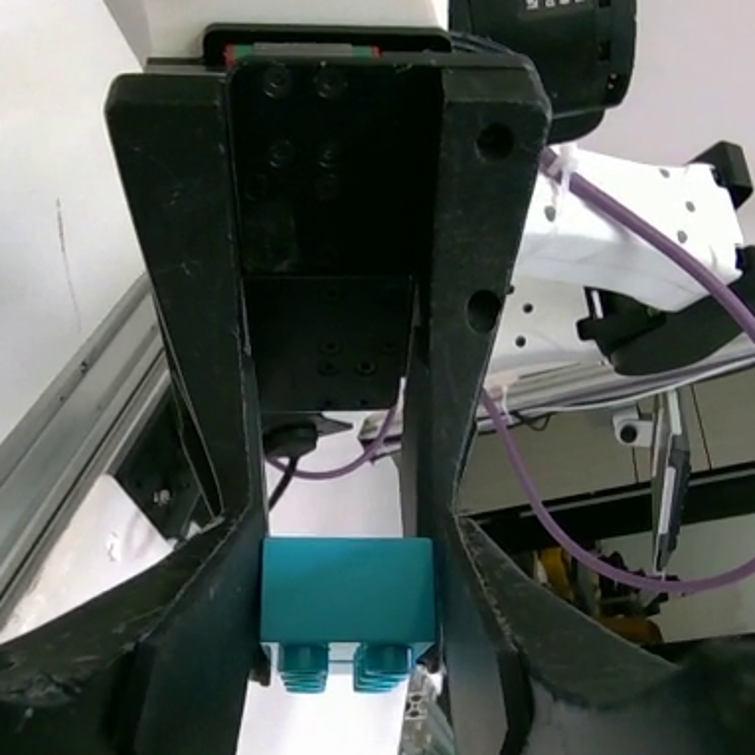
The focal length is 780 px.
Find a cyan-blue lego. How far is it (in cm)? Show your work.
Position in the image: (346, 601)
Endpoints: (261, 615), (435, 615)
Apparent size = 435 − 261 = 174 px
Physical size ≈ 3.2 cm
Distance from the camera = focal length × physical size / apparent size = 780 × 3.2 / 174 = 14.3 cm
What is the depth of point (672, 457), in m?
0.84
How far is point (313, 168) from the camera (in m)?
0.16
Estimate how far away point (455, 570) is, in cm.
12.5
